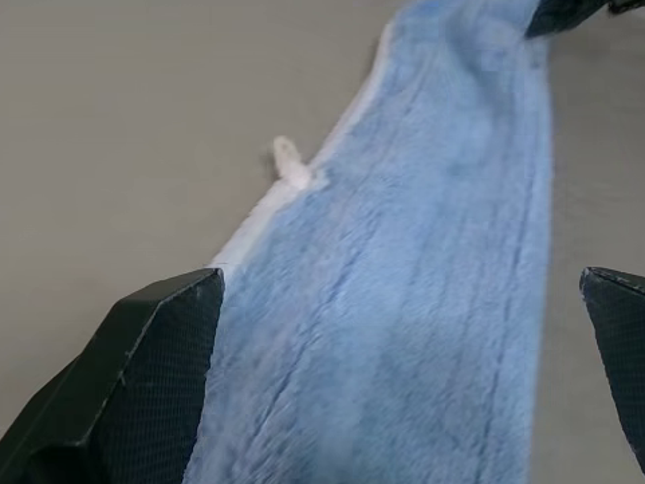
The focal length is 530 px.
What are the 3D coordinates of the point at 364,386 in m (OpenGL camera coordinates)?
(0.012, -0.041, -0.150)

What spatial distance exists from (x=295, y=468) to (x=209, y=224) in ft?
0.359

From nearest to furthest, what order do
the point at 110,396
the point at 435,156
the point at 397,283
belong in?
the point at 110,396, the point at 397,283, the point at 435,156

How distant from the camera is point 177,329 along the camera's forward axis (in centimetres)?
8.2

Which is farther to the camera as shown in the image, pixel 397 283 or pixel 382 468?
pixel 397 283

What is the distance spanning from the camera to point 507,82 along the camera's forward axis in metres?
0.303

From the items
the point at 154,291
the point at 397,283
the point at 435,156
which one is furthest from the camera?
the point at 435,156

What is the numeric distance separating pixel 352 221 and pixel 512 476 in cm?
10.3

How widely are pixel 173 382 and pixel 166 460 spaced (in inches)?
0.43

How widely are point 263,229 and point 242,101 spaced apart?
0.376 ft

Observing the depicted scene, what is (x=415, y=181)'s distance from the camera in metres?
0.227

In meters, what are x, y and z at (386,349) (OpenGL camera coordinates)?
(0.020, -0.033, -0.162)

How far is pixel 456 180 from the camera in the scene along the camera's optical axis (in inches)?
9.27

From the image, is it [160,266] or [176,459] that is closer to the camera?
[176,459]

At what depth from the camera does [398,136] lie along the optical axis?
25.1 centimetres

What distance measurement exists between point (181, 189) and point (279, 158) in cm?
4.4

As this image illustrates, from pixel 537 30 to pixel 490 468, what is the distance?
0.981 feet

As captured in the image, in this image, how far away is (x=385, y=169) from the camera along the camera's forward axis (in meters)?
0.230

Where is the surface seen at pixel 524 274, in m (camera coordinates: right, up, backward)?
(0.078, -0.012, -0.200)

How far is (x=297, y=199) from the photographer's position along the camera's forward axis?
0.211 m

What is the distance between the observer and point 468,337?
0.172 metres

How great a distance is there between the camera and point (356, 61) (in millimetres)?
334

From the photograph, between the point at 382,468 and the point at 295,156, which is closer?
the point at 382,468
